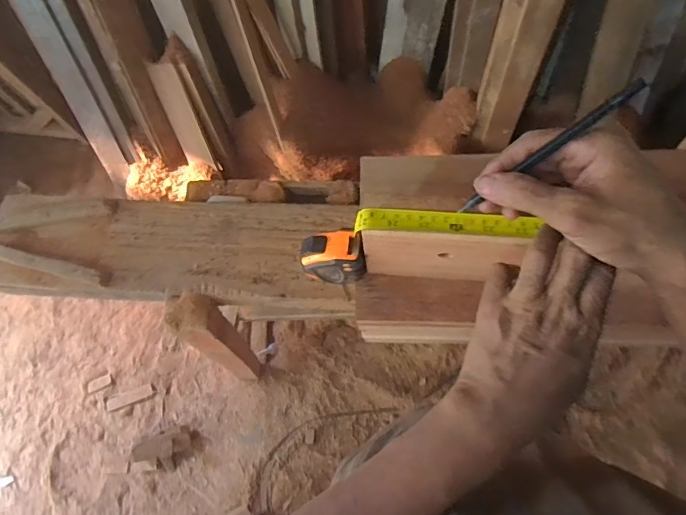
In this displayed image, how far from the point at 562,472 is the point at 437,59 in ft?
3.86

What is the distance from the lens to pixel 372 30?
1.21 metres

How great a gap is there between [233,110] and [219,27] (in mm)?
227

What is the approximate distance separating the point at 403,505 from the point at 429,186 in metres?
0.38

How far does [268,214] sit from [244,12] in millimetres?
555

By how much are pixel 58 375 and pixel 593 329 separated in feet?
5.01

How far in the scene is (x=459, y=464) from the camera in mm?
302

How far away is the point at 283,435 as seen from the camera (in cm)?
127.4

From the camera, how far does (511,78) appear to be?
1111mm

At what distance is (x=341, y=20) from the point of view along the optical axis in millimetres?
1152

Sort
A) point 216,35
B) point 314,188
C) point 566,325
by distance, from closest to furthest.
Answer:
point 566,325
point 314,188
point 216,35

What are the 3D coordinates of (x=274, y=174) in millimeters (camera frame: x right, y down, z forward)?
(-209, -253, 1341)

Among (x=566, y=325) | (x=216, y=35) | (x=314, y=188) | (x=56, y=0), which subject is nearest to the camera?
(x=566, y=325)

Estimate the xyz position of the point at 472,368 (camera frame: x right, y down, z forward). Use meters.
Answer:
(0.097, 0.084, 0.333)

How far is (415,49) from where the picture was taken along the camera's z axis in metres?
1.24

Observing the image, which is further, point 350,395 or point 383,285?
point 350,395

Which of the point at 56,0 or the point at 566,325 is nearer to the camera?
the point at 566,325

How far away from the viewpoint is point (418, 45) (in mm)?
1231

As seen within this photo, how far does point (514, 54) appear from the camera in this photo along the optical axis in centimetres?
105.2

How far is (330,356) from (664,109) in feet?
3.98

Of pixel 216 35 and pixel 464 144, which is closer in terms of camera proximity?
pixel 216 35

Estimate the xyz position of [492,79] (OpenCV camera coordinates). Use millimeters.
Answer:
(383, -457, 1133)

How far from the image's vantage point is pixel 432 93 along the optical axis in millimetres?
1357
